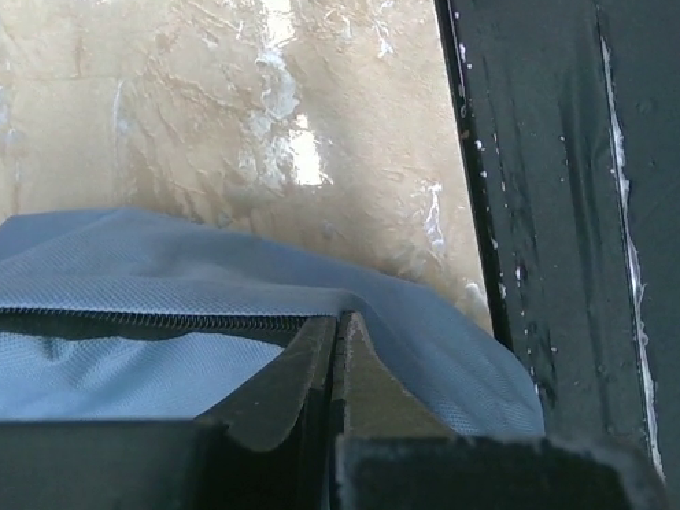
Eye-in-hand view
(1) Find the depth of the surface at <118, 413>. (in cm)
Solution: about 20.9 centimeters
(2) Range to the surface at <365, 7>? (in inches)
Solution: about 9.4 inches
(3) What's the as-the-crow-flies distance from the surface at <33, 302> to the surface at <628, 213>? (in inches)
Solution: about 9.6 inches
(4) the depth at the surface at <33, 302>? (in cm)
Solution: about 18.6 centimeters
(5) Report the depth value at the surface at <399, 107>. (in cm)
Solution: about 24.8 centimeters
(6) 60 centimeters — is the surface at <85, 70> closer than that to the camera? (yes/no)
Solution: yes
